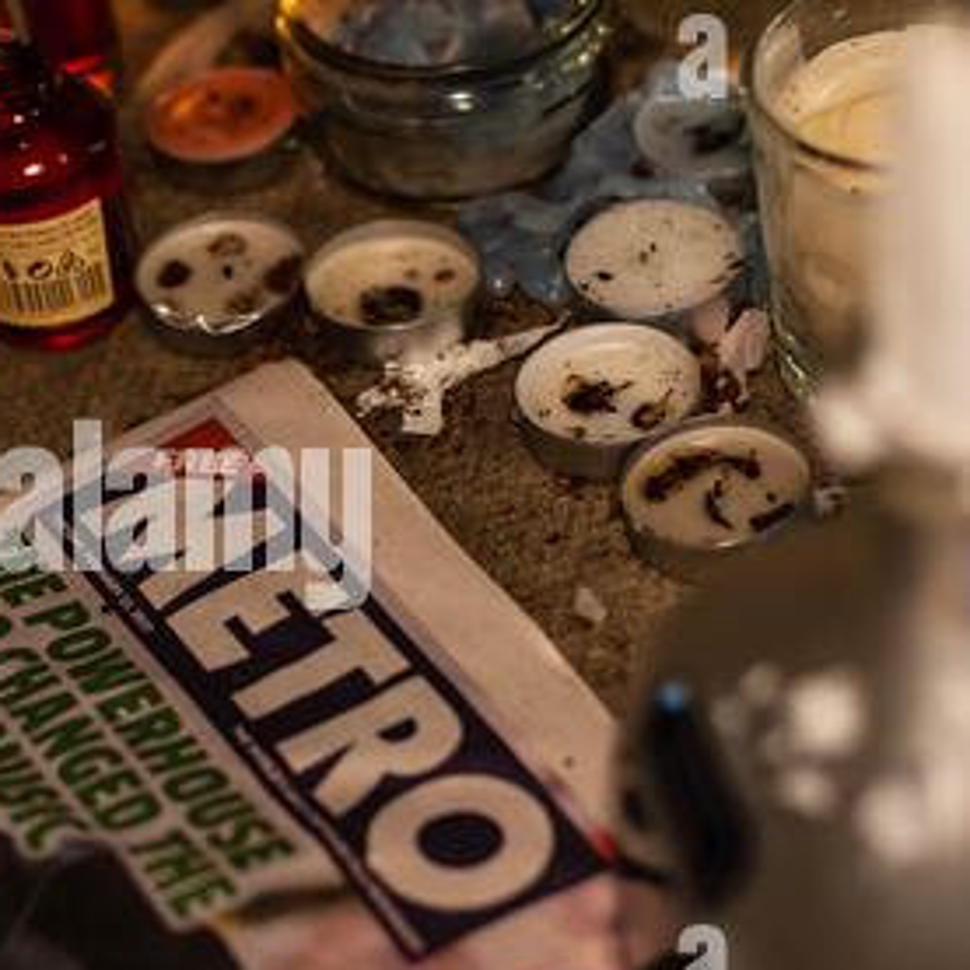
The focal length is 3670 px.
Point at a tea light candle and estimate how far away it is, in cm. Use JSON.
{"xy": [712, 492], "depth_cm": 74.2}
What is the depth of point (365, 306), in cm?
80.1
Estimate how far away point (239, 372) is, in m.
0.800
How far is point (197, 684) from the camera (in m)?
0.724
